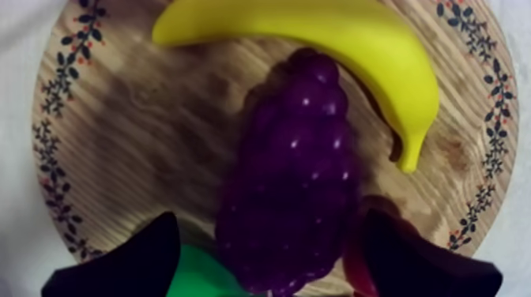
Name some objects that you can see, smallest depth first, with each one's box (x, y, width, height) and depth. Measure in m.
- yellow banana: [153, 0, 286, 172]; 0.115 m
- purple grape bunch: [216, 49, 144, 248]; 0.125 m
- green plastic fruit: [166, 245, 84, 52]; 0.149 m
- round wooden plate: [32, 0, 486, 261]; 0.163 m

